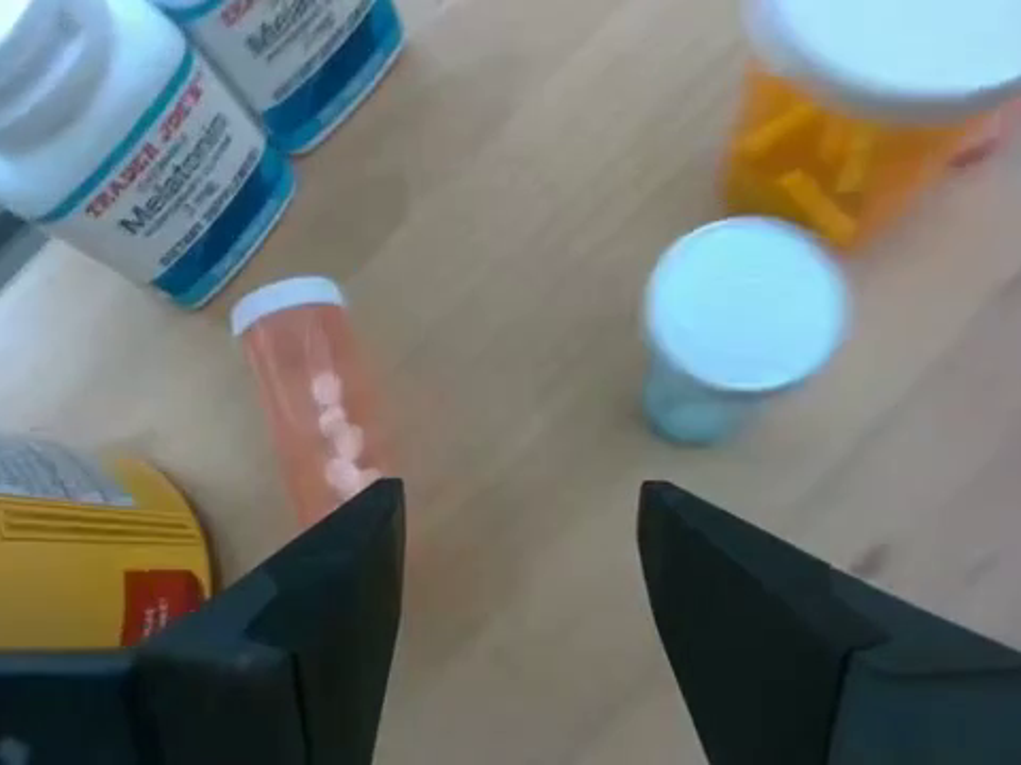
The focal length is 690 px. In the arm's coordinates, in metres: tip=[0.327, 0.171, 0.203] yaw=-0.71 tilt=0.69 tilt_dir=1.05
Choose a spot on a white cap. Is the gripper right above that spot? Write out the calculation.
White cap: pixel (745, 294)
Going straight down, the gripper lands at: (541, 543)
Gap right in the image: about 0.034 m
Gap up in the image: about 0.027 m
Image right, in the arm's axes = (cos(yaw), sin(yaw)) = (cos(-0.71), sin(-0.71)) = (0.758, -0.652)
Image up, in the arm's axes = (-sin(yaw), cos(yaw)) = (0.652, 0.758)
Move = gap right * image right + gap up * image up = 0.034 * (0.758, -0.652) + 0.027 * (0.652, 0.758) = (0.043, -0.002) m
Target = tip + move = (0.327, 0.171) + (0.043, -0.002) = (0.370, 0.169) m
Distance to move = sqrt(0.043^2 + (-0.002)^2) = 0.043 m
Lined up (within 0.02 m)? 0.043 >= 0.02, so no
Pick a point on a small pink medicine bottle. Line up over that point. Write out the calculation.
Small pink medicine bottle: pixel (288, 319)
Going straight down, the gripper lands at: (541, 543)
Gap right in the image: about -0.056 m
Gap up in the image: about 0.050 m
Image right, in the arm's axes = (cos(yaw), sin(yaw)) = (cos(-0.71), sin(-0.71)) = (0.758, -0.652)
Image up, in the arm's axes = (-sin(yaw), cos(yaw)) = (0.652, 0.758)
Move = gap right * image right + gap up * image up = -0.056 * (0.758, -0.652) + 0.050 * (0.652, 0.758) = (-0.010, 0.074) m
Target = tip + move = (0.327, 0.171) + (-0.010, 0.074) = (0.317, 0.245) m
Distance to move = sqrt((-0.010)^2 + 0.074^2) = 0.075 m
Already lined up (within 0.02 m)? 0.075 >= 0.02, so no
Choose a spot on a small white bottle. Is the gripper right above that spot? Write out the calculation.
Small white bottle: pixel (84, 115)
Going straight down, the gripper lands at: (541, 543)
Gap right in the image: about -0.081 m
Gap up in the image: about 0.074 m
Image right, in the arm's axes = (cos(yaw), sin(yaw)) = (cos(-0.71), sin(-0.71)) = (0.758, -0.652)
Image up, in the arm's axes = (-sin(yaw), cos(yaw)) = (0.652, 0.758)
Move = gap right * image right + gap up * image up = -0.081 * (0.758, -0.652) + 0.074 * (0.652, 0.758) = (-0.013, 0.109) m
Target = tip + move = (0.327, 0.171) + (-0.013, 0.109) = (0.314, 0.280) m
Distance to move = sqrt((-0.013)^2 + 0.109^2) = 0.110 m
Lined up (within 0.02 m)? 0.110 >= 0.02, so no
